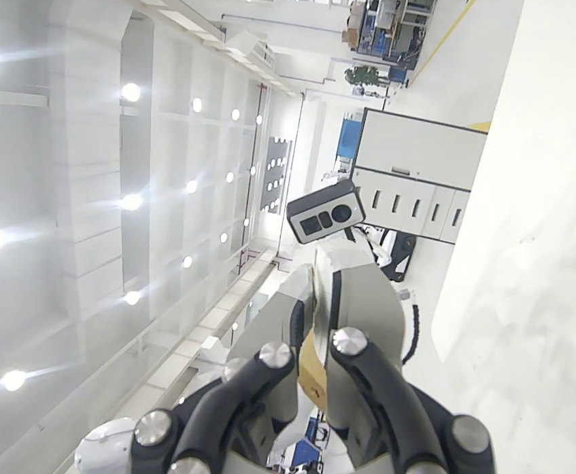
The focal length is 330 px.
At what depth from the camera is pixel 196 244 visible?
5.793m

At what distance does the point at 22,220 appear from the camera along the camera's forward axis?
10.311ft

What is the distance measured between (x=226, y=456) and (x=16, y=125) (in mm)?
3952

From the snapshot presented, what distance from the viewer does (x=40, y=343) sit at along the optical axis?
3.476 metres

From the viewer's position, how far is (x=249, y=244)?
7329mm

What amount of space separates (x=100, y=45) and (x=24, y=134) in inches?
50.17

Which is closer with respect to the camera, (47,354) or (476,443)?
(476,443)

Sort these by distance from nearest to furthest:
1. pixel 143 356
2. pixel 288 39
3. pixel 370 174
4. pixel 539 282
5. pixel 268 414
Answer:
pixel 268 414 < pixel 539 282 < pixel 370 174 < pixel 143 356 < pixel 288 39

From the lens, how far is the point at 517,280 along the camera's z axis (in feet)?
1.179

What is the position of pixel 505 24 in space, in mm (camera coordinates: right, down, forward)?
(1761, -1731, 2584)

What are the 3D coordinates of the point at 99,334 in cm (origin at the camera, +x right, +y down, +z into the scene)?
(-252.4, 129.9, 423.5)

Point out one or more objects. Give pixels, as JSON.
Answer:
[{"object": "brass padlock", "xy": [311, 370]}]

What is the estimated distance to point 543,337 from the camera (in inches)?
11.52

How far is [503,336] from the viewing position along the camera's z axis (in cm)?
36.4

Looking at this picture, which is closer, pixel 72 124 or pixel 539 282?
pixel 539 282

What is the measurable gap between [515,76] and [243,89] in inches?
261.38

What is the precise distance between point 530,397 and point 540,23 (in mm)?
478

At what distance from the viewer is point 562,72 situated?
35.3cm
